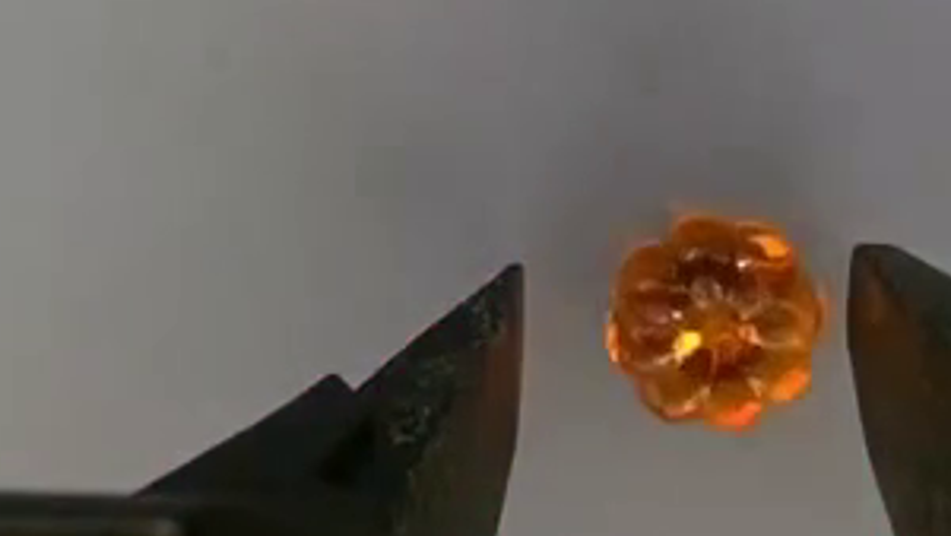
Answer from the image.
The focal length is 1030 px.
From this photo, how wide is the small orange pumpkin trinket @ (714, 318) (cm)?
2.3 cm.

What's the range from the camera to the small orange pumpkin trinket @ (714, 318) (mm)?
110 mm.

